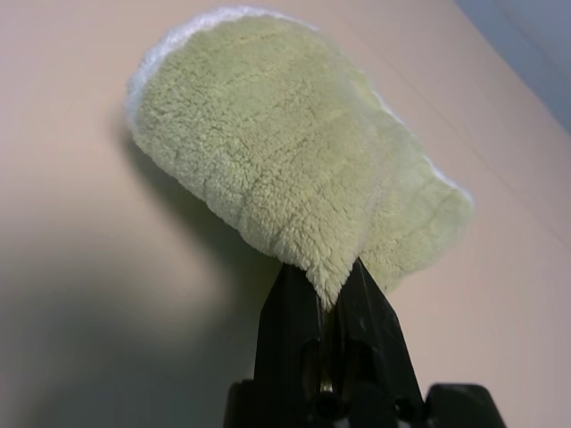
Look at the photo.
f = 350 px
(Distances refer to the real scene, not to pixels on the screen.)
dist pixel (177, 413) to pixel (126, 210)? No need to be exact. 7 centimeters
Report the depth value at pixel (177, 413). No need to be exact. 11 centimeters
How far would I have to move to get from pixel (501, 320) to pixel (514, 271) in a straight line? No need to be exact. 7 centimeters
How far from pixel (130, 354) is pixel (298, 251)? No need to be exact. 7 centimeters
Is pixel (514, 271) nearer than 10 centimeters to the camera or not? no
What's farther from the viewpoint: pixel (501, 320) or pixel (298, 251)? pixel (501, 320)
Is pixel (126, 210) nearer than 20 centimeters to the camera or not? yes
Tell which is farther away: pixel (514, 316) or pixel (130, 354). pixel (514, 316)
